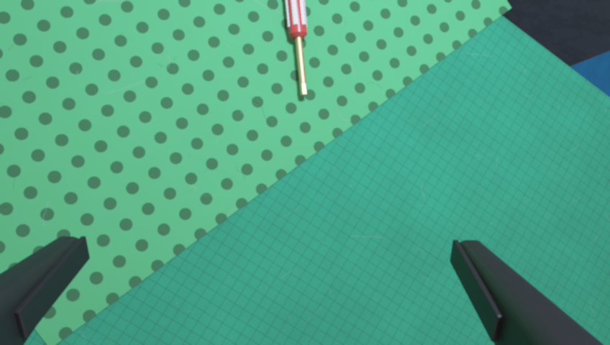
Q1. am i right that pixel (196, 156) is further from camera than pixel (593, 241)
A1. No.

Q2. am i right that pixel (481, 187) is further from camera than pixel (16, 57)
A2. Yes.

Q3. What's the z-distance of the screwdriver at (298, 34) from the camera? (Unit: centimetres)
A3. 42.4

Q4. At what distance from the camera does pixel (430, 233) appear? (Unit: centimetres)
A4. 45.2

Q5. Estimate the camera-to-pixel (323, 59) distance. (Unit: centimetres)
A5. 44.2

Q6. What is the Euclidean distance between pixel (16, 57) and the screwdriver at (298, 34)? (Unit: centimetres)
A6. 24.1

